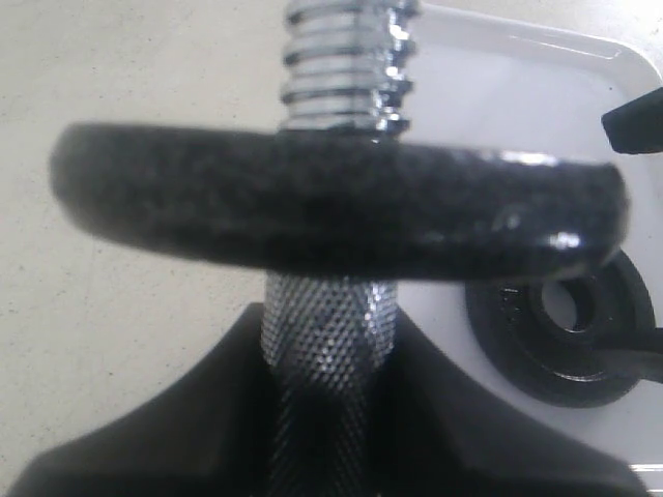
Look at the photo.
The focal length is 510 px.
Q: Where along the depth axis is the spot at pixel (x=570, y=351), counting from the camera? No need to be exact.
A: roughly 226 mm
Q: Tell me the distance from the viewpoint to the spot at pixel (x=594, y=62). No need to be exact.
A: roughly 327 mm
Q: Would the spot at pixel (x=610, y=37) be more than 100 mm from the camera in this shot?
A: yes
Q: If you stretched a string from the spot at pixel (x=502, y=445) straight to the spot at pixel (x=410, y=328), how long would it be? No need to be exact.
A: roughly 41 mm
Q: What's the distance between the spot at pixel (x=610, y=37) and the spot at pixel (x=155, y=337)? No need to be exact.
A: roughly 334 mm
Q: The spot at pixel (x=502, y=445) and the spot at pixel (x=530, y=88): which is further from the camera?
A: the spot at pixel (x=530, y=88)
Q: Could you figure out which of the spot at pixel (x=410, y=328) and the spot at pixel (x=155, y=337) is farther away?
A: the spot at pixel (x=155, y=337)
